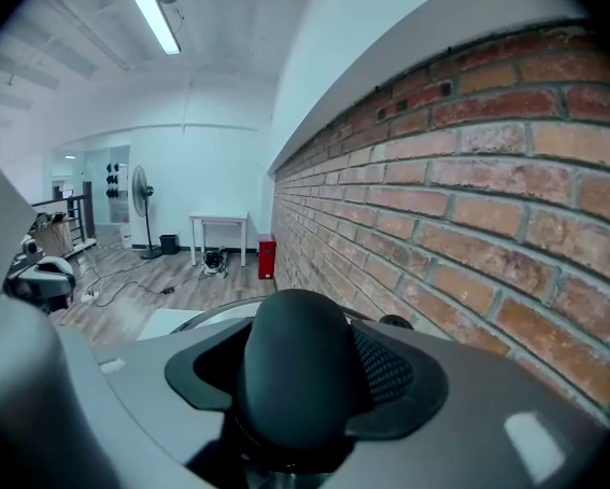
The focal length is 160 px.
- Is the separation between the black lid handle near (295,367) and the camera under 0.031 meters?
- no
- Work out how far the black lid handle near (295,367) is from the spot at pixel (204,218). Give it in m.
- ~2.41 meters
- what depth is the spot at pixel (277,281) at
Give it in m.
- ~1.80 meters
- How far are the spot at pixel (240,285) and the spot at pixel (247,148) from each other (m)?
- ~2.09 meters
